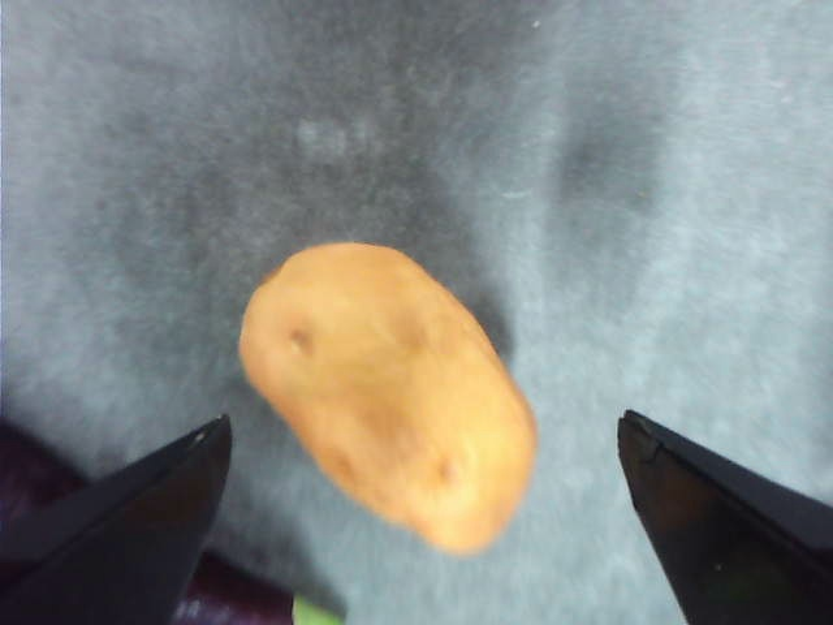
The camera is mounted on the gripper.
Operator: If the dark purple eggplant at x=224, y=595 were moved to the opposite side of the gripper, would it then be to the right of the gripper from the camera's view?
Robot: Yes
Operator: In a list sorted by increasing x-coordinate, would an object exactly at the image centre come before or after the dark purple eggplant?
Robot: After
